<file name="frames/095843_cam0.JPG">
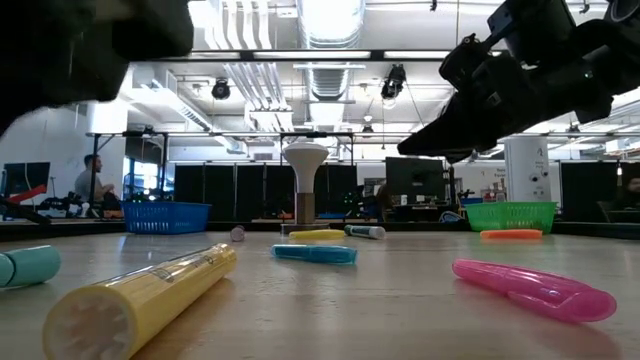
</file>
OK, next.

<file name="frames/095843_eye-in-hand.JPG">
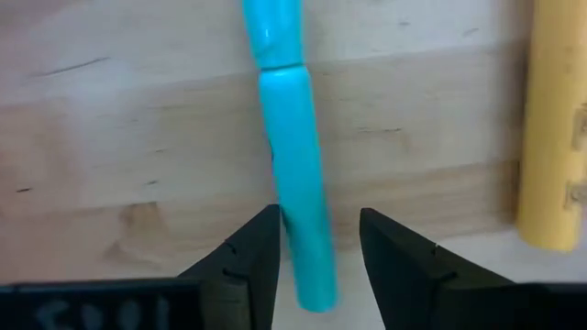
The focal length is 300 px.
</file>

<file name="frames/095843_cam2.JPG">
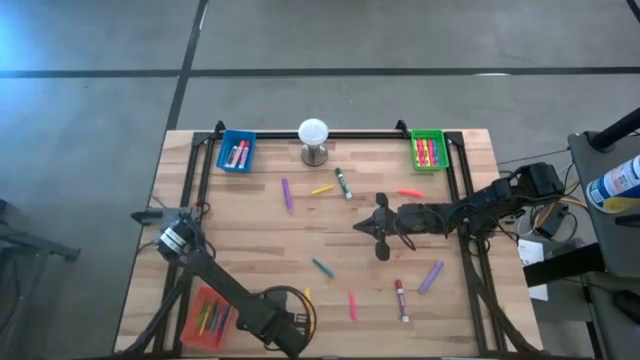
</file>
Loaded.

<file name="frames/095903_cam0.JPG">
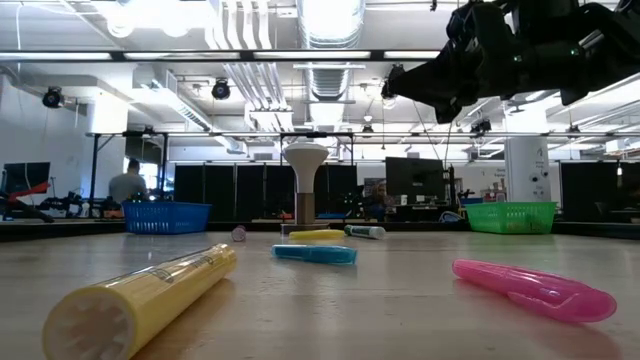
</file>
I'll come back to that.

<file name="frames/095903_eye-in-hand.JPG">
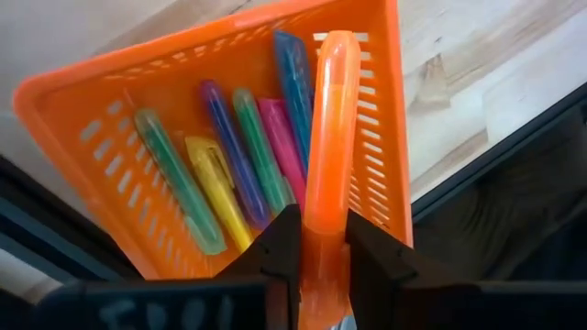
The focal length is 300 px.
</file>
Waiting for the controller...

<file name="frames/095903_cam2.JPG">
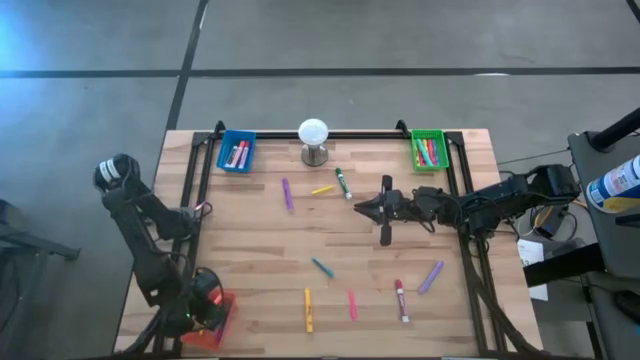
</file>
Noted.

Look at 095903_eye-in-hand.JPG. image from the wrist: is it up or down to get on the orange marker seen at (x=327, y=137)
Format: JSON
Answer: {"result": "up"}
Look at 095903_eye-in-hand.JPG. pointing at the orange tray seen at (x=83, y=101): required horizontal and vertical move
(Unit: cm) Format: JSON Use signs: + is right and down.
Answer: {"right_cm": -7.9, "down_cm": -4.3}
